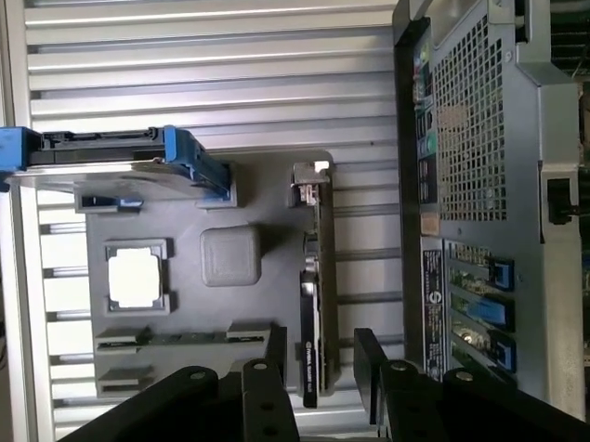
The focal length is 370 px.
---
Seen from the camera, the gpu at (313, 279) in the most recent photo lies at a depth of ten inches.
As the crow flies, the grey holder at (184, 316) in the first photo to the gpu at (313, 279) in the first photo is five inches.
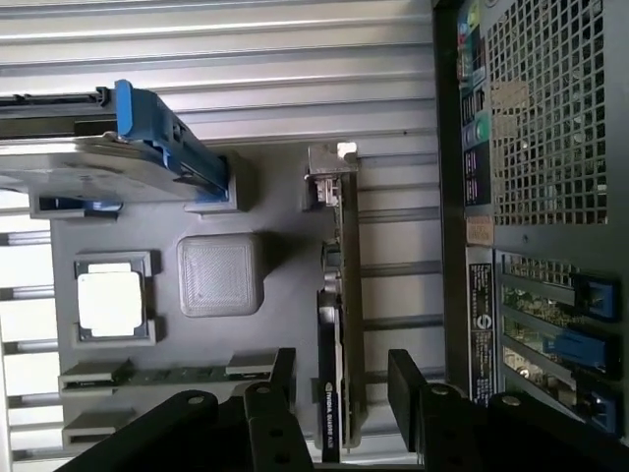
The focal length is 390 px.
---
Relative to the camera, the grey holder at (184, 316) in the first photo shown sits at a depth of thirteen inches.
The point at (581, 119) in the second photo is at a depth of six inches.
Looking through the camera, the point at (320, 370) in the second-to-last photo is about ten inches away.
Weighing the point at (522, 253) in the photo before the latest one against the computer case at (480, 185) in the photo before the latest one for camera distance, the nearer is the point at (522, 253) in the photo before the latest one.
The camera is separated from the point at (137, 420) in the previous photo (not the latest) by three inches.
